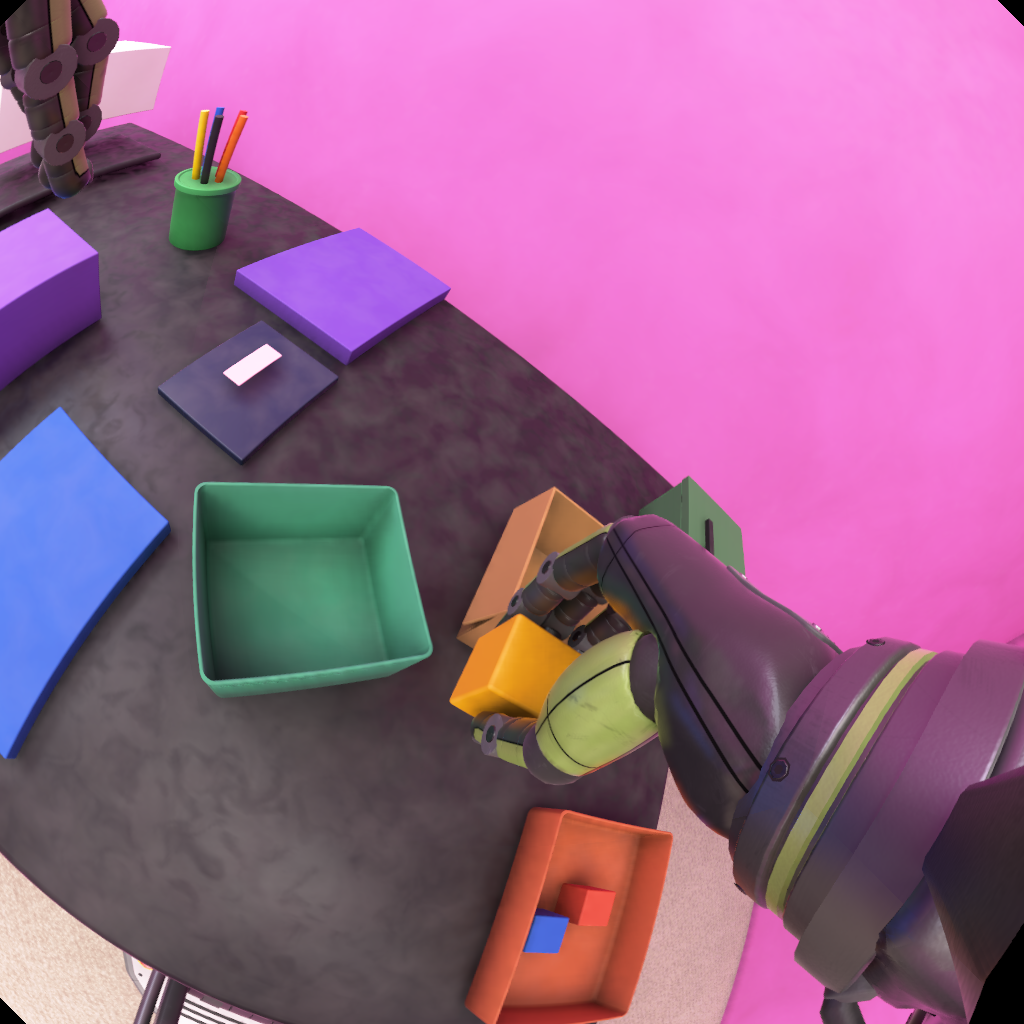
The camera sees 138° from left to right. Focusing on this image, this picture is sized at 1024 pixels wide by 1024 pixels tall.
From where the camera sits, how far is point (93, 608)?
0.19m

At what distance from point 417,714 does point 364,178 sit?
106.0cm

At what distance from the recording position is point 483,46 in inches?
18.49

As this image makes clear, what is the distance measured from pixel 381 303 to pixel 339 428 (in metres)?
0.22

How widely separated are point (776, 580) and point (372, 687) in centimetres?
129.2

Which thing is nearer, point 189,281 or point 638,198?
point 189,281

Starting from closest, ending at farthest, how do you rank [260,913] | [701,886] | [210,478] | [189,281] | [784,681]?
[784,681] → [260,913] → [210,478] → [189,281] → [701,886]

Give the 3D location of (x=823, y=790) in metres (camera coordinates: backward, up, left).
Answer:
(-0.040, -0.040, -0.044)

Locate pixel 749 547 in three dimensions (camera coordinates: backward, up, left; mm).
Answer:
(-1125, -105, -704)

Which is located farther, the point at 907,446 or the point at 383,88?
the point at 907,446

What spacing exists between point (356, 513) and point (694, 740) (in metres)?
0.31

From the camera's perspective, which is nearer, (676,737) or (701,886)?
(676,737)

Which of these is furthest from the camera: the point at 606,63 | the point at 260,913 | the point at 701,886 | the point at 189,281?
the point at 701,886

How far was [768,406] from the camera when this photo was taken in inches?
32.92

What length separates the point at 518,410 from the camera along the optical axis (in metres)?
0.60

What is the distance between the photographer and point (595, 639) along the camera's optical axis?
0.19 m

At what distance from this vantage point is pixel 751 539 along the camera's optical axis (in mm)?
1103

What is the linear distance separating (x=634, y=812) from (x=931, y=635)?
1716 millimetres

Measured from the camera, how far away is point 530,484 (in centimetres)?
54.0

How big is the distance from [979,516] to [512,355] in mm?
1438

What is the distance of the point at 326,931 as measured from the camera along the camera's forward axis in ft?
0.60

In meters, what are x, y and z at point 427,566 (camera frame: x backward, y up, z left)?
(-0.400, -0.052, 0.081)

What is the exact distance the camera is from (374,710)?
305 mm
